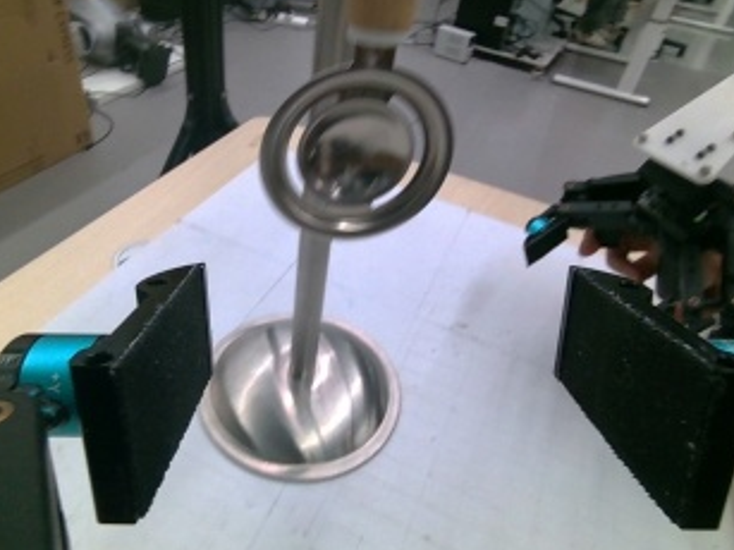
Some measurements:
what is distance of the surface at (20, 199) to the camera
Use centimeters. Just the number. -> 146
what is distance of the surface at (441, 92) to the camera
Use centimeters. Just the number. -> 264
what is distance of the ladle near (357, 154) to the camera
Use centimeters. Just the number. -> 19
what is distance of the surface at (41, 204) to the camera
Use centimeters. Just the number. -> 146
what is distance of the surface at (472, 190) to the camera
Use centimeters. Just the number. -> 67
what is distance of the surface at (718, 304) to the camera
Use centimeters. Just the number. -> 33
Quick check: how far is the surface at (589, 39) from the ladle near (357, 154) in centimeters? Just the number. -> 403
